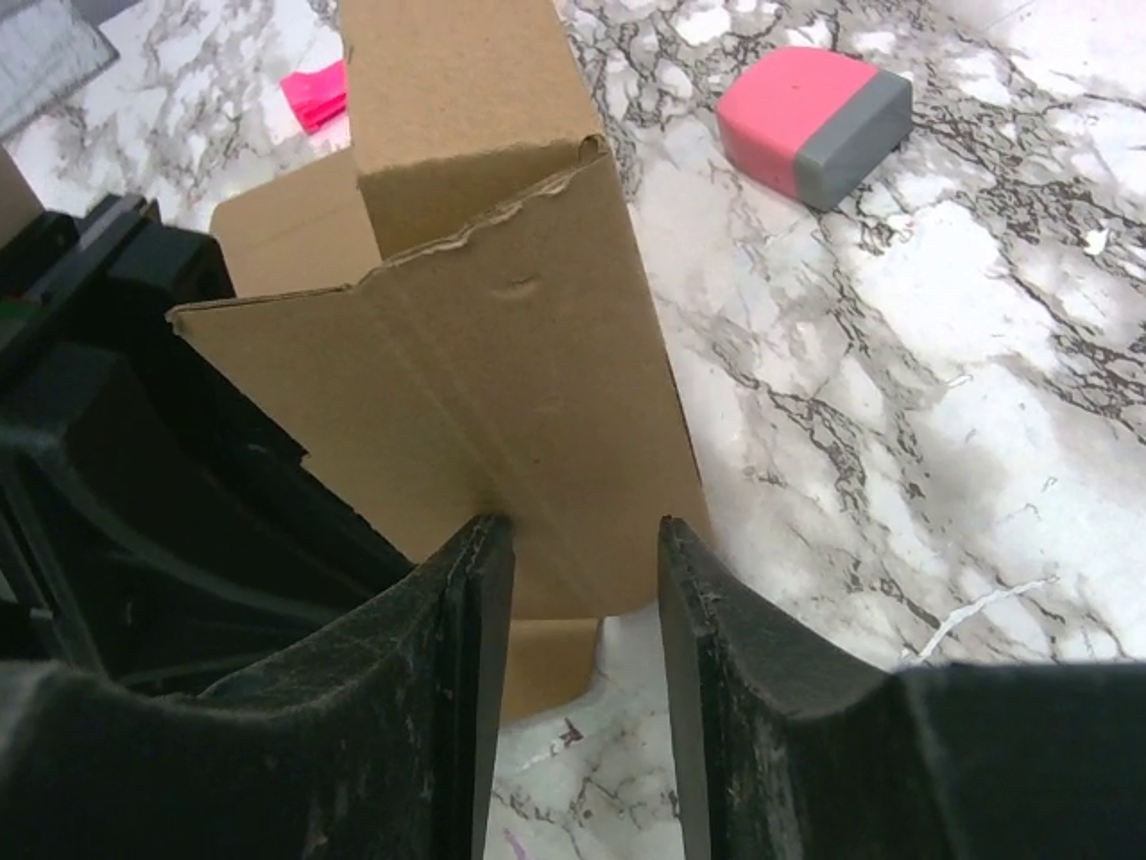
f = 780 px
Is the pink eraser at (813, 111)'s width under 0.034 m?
No
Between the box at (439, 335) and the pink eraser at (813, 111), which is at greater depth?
The pink eraser
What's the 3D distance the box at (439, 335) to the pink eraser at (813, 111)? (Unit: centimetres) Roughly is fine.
About 18 cm
